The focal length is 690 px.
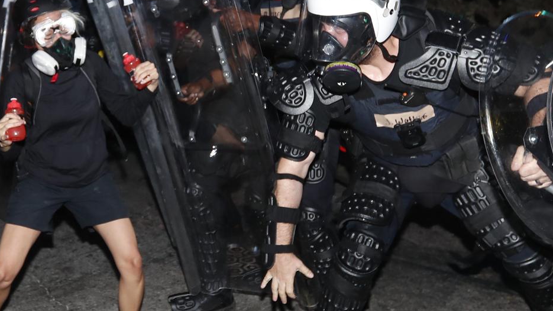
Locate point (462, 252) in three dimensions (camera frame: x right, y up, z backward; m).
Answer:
(1.23, -0.64, -4.67)

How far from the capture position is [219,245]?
366 cm

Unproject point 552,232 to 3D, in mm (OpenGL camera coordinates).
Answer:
(891, -247, -2277)

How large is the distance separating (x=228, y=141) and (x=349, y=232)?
32.9 inches

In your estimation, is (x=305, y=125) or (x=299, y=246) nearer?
(x=305, y=125)

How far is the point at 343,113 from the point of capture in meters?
3.03

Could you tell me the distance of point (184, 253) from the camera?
3681 mm

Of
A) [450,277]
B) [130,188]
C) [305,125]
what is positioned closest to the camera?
[305,125]

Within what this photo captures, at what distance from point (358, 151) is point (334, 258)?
1.86 feet

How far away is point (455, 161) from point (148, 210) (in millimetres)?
2913

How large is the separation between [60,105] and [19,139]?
28 cm

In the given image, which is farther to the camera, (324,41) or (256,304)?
(256,304)

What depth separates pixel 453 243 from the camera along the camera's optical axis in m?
4.81

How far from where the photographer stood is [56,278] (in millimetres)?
4224

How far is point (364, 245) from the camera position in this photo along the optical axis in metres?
3.03

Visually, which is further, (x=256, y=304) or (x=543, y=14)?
(x=256, y=304)

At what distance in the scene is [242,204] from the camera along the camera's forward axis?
141 inches

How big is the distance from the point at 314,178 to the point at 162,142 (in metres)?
0.83

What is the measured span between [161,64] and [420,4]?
523cm

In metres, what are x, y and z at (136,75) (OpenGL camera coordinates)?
(-0.64, 0.37, -3.13)

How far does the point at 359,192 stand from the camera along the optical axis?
10.3 ft

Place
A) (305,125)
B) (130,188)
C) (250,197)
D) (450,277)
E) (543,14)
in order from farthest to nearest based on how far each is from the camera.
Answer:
(130,188) > (450,277) > (250,197) > (305,125) > (543,14)

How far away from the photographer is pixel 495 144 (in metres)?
2.34
